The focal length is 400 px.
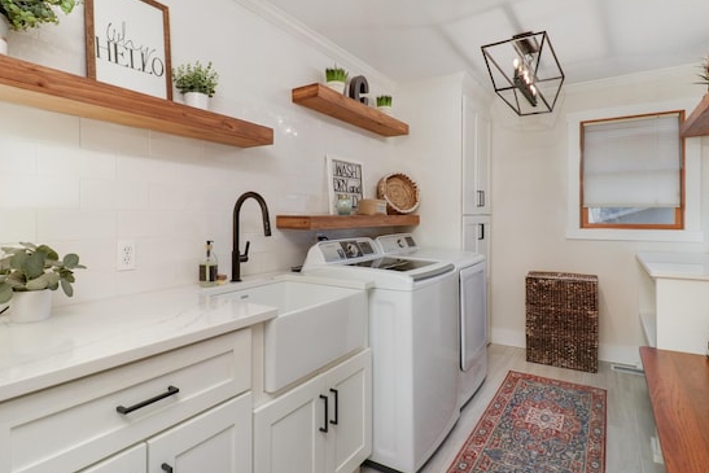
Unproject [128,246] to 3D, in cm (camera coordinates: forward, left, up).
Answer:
(164, 90, -4)

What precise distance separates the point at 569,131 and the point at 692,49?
972 mm

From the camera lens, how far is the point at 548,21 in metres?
2.32

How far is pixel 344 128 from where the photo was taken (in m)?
2.84

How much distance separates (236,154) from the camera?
2060mm

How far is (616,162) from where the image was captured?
130 inches

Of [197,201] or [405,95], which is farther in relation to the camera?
[405,95]

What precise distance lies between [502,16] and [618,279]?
7.83 feet

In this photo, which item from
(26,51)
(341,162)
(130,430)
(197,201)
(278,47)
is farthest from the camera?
(341,162)

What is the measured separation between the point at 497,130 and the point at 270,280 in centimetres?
279

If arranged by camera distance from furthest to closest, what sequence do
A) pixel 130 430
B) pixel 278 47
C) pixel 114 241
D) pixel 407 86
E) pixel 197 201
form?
pixel 407 86, pixel 278 47, pixel 197 201, pixel 114 241, pixel 130 430

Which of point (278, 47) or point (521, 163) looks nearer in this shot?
point (278, 47)

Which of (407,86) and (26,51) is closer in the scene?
(26,51)

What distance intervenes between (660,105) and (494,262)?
6.11 ft

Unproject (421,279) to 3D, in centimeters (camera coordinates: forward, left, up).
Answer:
(196, -34, -21)

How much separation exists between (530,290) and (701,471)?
232 centimetres

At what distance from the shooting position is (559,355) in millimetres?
3205

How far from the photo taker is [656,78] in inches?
123

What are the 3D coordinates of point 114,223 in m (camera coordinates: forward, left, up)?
(1.60, 0.93, 0.05)

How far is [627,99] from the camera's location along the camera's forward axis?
3.23m

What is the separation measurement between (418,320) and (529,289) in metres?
1.81

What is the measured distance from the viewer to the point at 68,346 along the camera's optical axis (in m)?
1.01

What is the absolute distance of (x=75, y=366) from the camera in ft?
2.89
